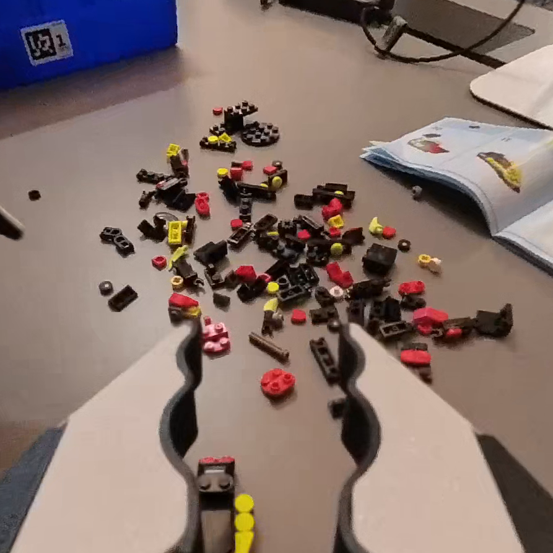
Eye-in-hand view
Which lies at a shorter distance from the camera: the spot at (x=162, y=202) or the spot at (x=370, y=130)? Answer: spot at (x=162, y=202)
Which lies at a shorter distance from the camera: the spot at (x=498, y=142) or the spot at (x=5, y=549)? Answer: spot at (x=5, y=549)
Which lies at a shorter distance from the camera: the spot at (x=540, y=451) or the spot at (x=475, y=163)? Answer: spot at (x=540, y=451)
